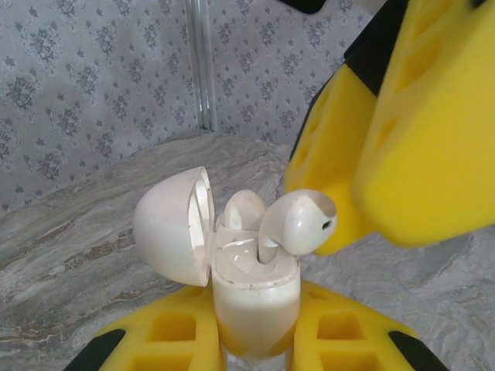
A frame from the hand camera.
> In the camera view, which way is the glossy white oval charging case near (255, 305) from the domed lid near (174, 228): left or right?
right
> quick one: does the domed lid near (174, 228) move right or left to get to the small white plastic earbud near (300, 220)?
right
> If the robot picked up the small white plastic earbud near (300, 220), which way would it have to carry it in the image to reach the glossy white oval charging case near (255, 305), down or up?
down
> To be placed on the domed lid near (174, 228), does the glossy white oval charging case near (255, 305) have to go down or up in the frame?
up
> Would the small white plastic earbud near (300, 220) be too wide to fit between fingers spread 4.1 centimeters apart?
no
